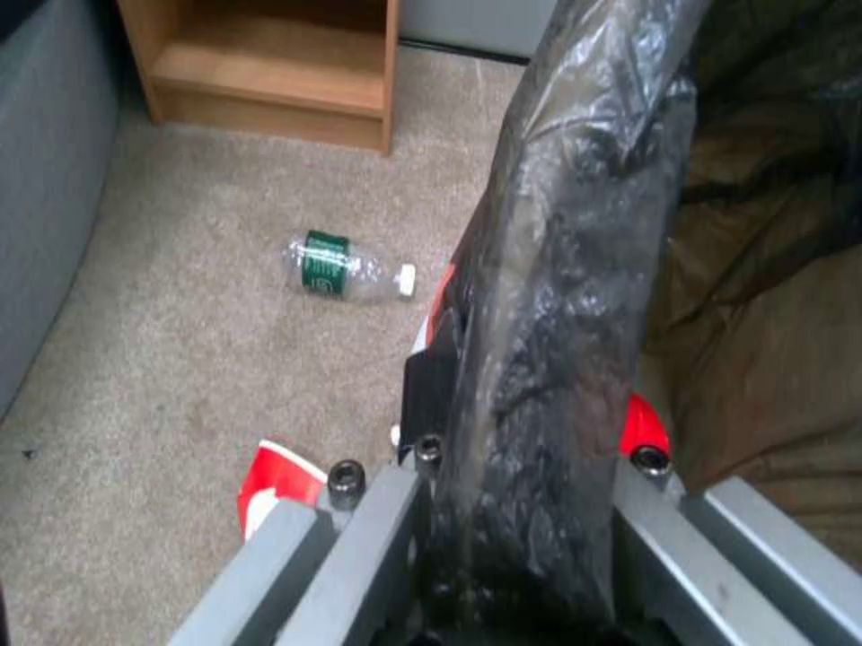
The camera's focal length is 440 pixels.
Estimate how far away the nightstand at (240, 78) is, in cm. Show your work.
Physical span ≈ 38.5 cm
Endpoints: (140, 78), (395, 78)
Span in the image = 395 - 140 = 255 px
Depth = focal length · physical span / span in the image = 440 · 38.5 / 255 = 66.4 cm
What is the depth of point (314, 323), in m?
0.577
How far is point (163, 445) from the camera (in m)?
0.478
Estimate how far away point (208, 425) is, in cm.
49.4
